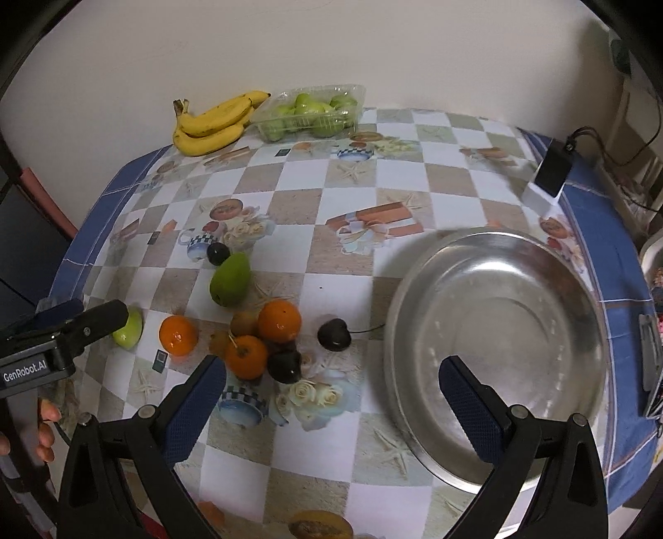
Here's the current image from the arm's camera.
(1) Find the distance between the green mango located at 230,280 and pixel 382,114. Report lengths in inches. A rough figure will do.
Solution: Looks like 16 in.
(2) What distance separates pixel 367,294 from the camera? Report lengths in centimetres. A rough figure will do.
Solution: Estimated at 23 cm.
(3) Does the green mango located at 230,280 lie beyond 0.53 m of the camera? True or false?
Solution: False
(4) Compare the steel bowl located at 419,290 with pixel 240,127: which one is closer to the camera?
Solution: Pretty sure it's the steel bowl located at 419,290.
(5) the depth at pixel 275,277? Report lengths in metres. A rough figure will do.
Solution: That's 0.26 m.
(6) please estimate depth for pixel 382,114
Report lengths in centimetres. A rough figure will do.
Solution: Estimated at 39 cm.
